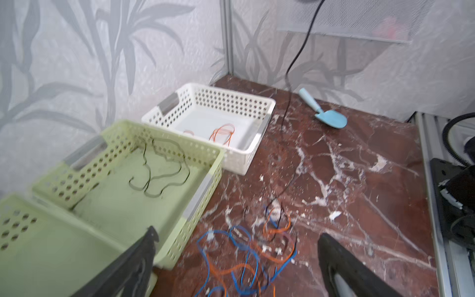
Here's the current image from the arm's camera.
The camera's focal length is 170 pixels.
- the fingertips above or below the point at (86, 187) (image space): Below
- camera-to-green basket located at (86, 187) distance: 37 centimetres
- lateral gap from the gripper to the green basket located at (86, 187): Left 33 centimetres
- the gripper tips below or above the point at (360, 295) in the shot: Above
